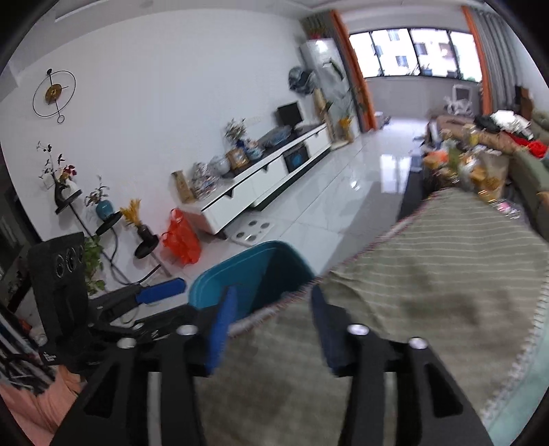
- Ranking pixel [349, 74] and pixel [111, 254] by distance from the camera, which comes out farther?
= pixel [349, 74]
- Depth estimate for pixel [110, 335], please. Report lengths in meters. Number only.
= 0.1
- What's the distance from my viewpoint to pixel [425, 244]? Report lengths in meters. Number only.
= 0.2
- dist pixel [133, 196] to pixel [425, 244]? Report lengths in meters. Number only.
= 1.7
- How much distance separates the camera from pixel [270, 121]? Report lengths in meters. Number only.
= 2.2
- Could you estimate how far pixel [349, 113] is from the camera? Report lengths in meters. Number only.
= 2.6
